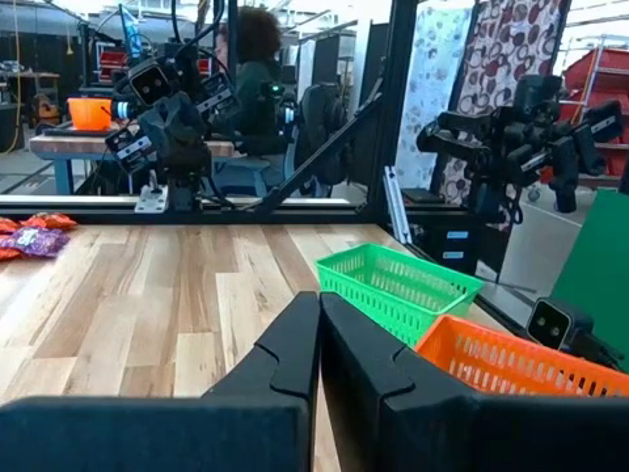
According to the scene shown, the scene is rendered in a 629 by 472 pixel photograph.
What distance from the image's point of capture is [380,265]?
0.546m

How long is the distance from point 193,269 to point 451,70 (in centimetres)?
333.0

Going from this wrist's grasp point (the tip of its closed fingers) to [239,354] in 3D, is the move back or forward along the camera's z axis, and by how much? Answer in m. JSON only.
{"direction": "forward", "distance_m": 0.288}

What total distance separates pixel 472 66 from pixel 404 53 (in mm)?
2724

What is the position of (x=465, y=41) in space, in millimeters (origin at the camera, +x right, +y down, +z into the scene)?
(1117, -1444, 3233)

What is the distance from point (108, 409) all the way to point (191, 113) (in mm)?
545

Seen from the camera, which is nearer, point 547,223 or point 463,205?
point 463,205

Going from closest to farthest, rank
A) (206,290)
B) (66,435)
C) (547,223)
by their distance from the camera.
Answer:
(66,435)
(206,290)
(547,223)

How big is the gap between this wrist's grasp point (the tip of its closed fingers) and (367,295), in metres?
0.343

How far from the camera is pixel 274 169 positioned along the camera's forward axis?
2117 mm

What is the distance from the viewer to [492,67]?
9.419ft

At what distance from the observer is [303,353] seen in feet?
0.233

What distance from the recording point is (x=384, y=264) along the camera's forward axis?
1.778 ft

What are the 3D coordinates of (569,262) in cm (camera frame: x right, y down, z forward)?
(131.7, 14.0, 228.9)

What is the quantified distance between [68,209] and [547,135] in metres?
0.880

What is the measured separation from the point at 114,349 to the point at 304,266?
0.290 meters

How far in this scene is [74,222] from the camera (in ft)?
2.157

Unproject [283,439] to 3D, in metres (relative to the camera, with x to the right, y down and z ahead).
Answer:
(-0.003, 0.017, 0.035)

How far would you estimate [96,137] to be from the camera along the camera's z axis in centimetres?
164.5

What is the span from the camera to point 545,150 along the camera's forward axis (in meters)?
0.821

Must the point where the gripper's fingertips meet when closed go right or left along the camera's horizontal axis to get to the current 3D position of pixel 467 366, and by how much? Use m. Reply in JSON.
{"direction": "right", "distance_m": 0.132}

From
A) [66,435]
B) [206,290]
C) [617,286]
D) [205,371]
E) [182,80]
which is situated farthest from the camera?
[617,286]

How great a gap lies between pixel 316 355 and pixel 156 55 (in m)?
0.611

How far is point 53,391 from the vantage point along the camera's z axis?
32.4 centimetres

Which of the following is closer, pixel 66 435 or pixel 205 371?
pixel 66 435

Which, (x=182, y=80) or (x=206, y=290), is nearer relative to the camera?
(x=206, y=290)

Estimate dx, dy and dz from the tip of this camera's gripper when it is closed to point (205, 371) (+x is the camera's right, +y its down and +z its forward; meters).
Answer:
(-0.099, 0.100, 0.259)
